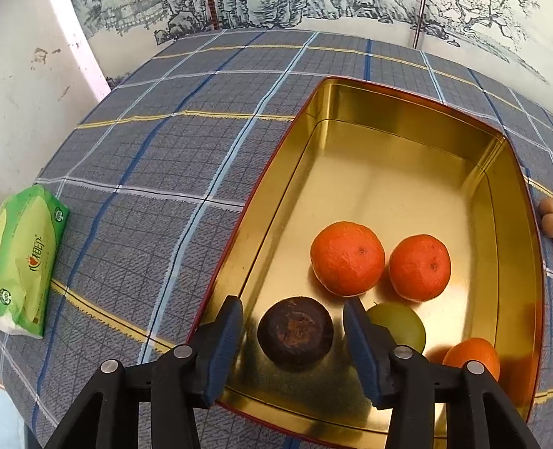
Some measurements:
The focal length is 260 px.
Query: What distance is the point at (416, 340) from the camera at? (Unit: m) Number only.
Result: 0.097
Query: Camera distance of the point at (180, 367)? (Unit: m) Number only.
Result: 0.066
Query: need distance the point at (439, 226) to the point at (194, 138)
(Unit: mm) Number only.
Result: 232
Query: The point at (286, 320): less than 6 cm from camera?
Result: nope
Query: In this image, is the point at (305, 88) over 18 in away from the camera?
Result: nope
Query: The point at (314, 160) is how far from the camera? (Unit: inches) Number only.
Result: 7.9
